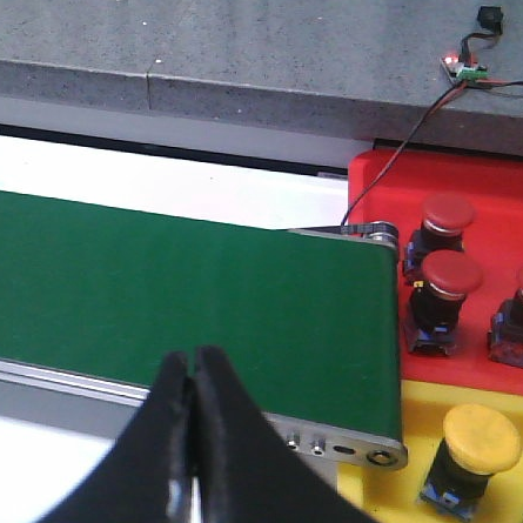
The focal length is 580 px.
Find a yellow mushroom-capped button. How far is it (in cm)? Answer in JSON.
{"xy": [482, 438], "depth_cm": 29.9}
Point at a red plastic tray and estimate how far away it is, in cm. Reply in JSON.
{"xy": [518, 198], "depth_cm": 54.0}
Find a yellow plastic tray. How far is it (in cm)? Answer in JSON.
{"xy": [386, 494], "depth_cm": 35.5}
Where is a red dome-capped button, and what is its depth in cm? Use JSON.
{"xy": [448, 270], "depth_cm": 38.5}
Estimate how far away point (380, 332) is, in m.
0.358
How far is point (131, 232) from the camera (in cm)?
42.8
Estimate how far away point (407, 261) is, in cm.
46.7
